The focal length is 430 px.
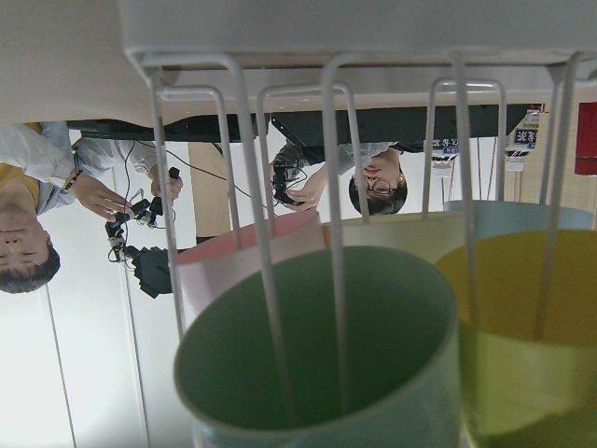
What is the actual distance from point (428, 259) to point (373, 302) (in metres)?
0.061

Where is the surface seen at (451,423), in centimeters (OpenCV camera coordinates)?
(3.5, 4.6, 10.0)

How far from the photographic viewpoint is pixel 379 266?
0.464ft

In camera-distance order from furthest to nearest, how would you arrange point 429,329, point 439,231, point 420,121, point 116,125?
point 420,121
point 116,125
point 439,231
point 429,329

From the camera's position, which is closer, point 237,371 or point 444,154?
point 237,371

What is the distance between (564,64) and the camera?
0.248 meters

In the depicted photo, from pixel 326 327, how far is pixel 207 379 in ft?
0.153

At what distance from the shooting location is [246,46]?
90 mm

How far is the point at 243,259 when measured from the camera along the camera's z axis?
0.177m

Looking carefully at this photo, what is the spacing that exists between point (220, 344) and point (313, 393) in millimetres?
43

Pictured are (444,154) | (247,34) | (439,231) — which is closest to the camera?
(247,34)

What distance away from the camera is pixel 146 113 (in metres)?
0.436

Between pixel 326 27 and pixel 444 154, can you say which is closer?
pixel 326 27

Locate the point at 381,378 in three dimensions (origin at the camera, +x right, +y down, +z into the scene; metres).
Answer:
(0.029, 0.054, 0.152)

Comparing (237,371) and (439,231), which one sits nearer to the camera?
(237,371)

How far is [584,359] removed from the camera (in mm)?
99

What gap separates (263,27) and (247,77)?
135 mm

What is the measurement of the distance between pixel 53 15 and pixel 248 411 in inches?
5.05

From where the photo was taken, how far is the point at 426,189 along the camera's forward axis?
0.721ft

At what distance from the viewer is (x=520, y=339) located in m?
0.106

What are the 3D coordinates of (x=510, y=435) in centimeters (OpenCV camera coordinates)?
(5.8, 5.7, 11.7)

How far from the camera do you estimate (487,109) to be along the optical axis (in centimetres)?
64.3

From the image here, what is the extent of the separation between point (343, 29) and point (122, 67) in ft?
0.440
